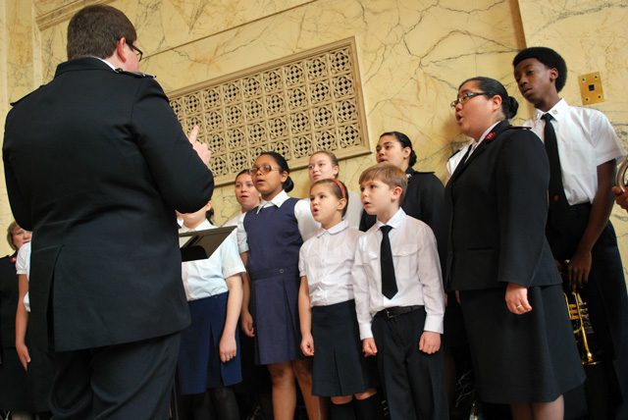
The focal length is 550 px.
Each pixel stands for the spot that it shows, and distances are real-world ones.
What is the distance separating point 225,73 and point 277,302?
7.50ft

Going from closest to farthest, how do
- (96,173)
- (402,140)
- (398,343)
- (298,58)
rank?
(96,173), (398,343), (402,140), (298,58)

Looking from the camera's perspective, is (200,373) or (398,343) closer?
(398,343)

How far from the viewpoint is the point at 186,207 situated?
4.71 ft

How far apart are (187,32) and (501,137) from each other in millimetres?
3361

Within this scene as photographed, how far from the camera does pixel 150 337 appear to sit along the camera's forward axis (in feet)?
4.42

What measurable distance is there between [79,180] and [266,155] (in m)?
2.04

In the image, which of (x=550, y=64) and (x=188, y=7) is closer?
(x=550, y=64)

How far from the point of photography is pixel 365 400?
2.54 m

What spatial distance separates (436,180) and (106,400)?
2.13m

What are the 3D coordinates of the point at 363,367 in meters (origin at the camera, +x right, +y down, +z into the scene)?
(0.23, 0.72, 2.54)

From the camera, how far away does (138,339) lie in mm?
1326

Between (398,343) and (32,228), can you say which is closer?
(32,228)

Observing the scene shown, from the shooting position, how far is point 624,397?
2.35 metres

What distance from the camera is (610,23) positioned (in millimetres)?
3189

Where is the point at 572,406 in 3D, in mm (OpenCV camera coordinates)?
(1090, 830, 2326)

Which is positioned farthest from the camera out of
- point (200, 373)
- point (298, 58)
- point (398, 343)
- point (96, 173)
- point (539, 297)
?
point (298, 58)

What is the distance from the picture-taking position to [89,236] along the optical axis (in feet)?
4.40

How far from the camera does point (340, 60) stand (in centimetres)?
405

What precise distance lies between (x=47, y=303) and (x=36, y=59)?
4.72m

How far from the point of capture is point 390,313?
2363 millimetres

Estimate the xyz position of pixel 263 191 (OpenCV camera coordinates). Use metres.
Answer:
(-0.30, -0.11, 3.25)

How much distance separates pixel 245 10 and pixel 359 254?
2668 mm
